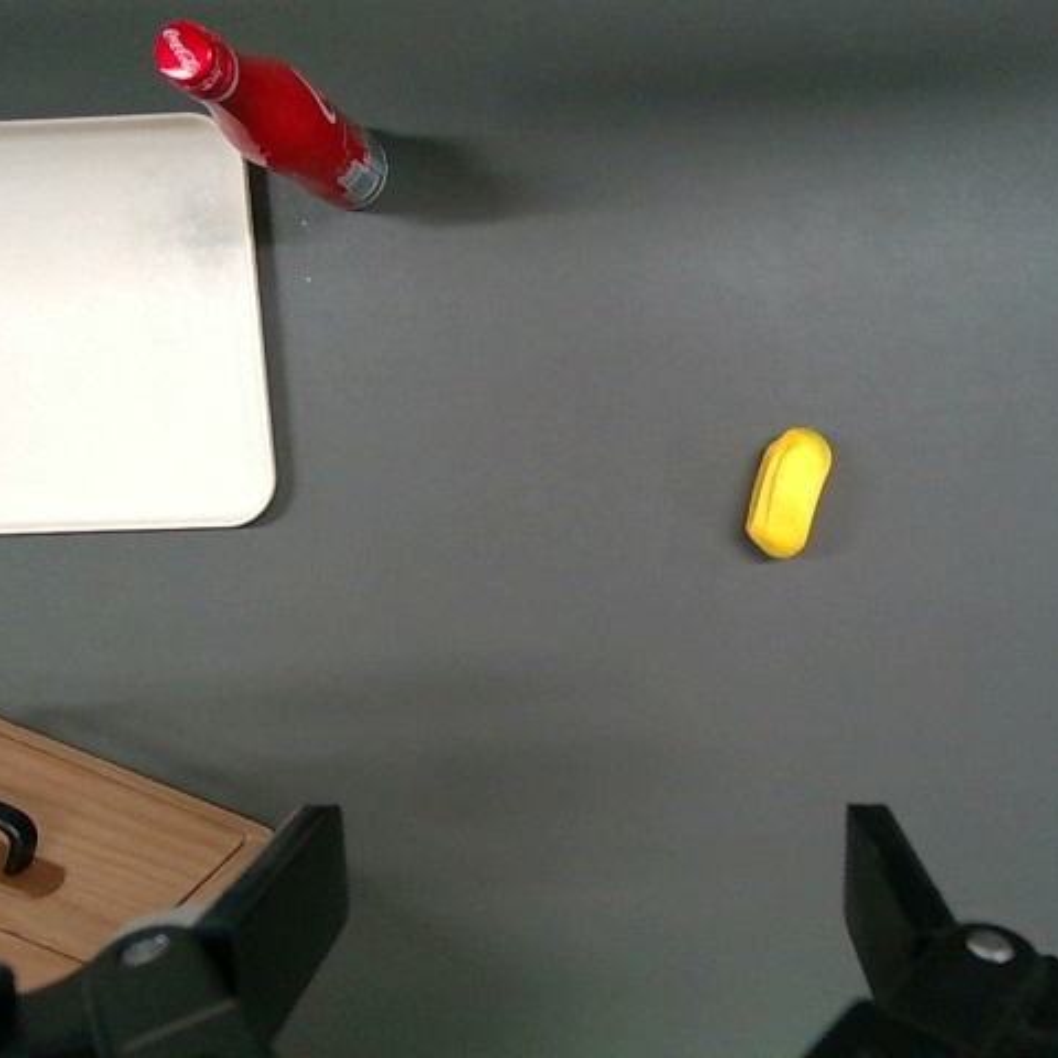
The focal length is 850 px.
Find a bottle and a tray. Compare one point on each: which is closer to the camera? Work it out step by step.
Bottle: at (283, 126), depth ~ 42.3 cm
Tray: at (95, 358), depth ~ 56.8 cm
Depths: 42.3 < 56.8
Answer: bottle
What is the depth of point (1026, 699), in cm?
59.2
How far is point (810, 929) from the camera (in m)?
0.62
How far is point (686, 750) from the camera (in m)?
0.60
